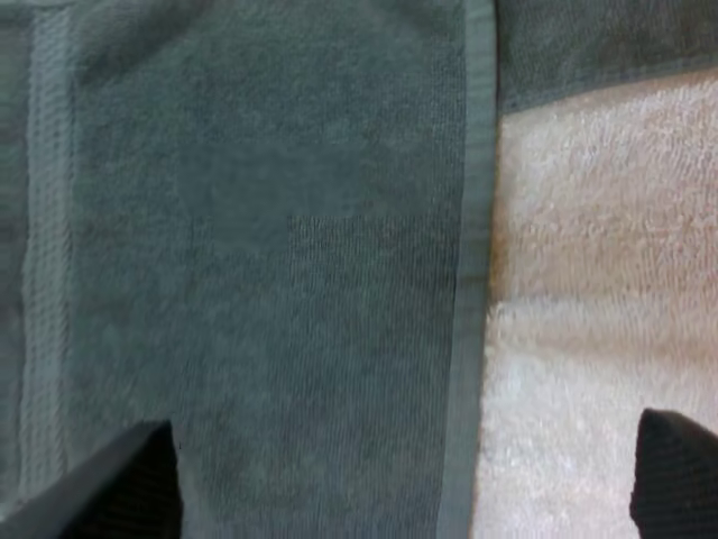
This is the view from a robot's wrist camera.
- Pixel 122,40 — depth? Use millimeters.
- Around 351 millimeters.
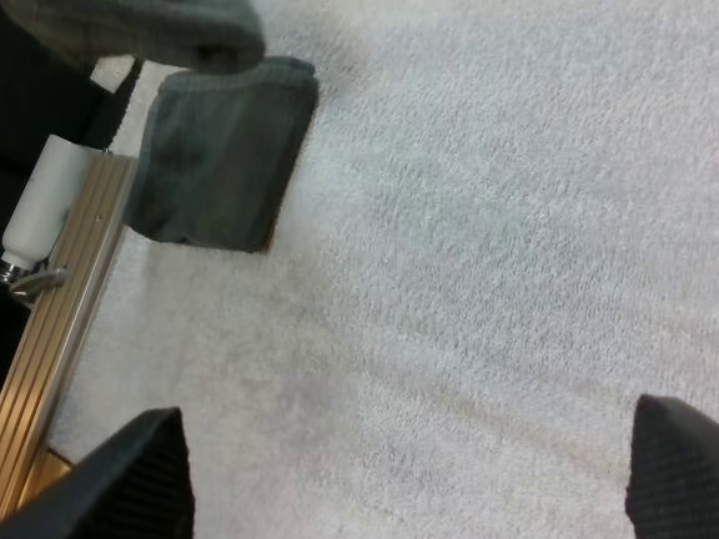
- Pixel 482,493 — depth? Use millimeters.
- Around 390 millimeters.
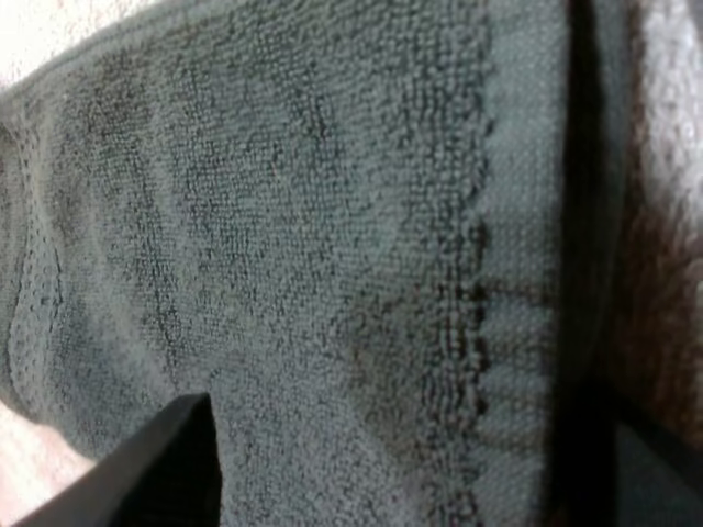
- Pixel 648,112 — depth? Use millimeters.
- Around 94 millimeters.
